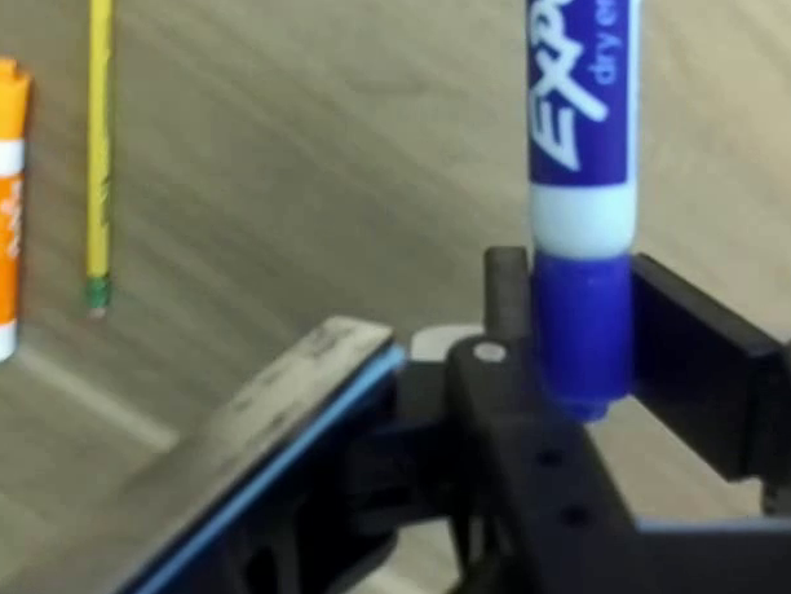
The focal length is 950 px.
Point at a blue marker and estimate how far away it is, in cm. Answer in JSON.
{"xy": [592, 154], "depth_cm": 14.9}
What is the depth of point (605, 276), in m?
0.154
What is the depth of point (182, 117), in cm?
34.7
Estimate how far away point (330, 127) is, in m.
0.350
